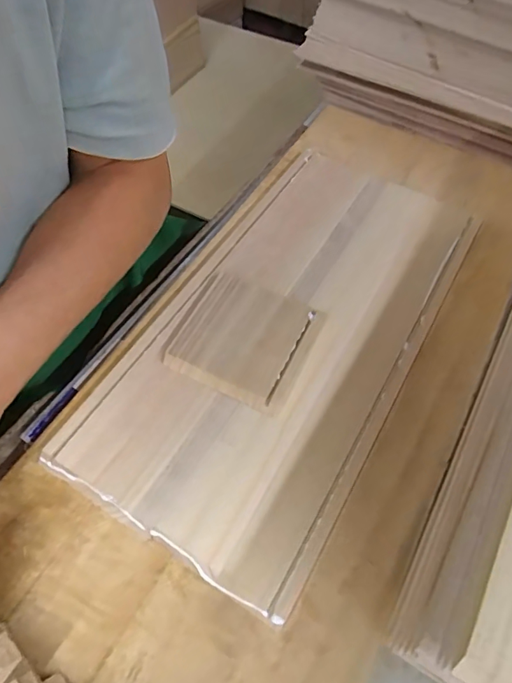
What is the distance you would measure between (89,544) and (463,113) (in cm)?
52.6

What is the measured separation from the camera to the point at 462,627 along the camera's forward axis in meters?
0.171

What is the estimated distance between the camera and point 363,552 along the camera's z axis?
280 millimetres

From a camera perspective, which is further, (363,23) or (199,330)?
(363,23)

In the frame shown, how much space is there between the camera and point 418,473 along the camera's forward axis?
12.02 inches

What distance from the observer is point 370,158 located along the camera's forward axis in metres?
0.463

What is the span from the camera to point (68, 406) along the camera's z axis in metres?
0.319

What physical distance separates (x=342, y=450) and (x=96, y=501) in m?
0.168

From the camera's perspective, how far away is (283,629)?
25.1cm

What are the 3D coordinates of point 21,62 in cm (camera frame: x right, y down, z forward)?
(-11.8, -14.1, 21.9)

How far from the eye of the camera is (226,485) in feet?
0.942

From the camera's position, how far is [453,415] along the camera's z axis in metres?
0.322

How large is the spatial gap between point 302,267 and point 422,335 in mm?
116

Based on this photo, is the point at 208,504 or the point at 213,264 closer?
the point at 208,504

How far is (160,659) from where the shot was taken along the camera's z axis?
9.74 inches

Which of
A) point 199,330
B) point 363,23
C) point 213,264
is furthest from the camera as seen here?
point 363,23

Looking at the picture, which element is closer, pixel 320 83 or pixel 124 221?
pixel 124 221

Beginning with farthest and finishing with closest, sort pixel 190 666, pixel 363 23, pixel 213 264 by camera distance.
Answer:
pixel 363 23
pixel 213 264
pixel 190 666

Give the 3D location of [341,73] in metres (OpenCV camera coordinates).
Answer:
(0.096, -0.301, 0.489)

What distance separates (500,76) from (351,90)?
0.157 metres

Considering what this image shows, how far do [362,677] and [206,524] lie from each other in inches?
4.79

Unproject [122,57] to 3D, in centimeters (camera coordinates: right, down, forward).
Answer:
(-7.8, -16.6, 25.3)

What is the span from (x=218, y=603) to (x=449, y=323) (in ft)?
0.869
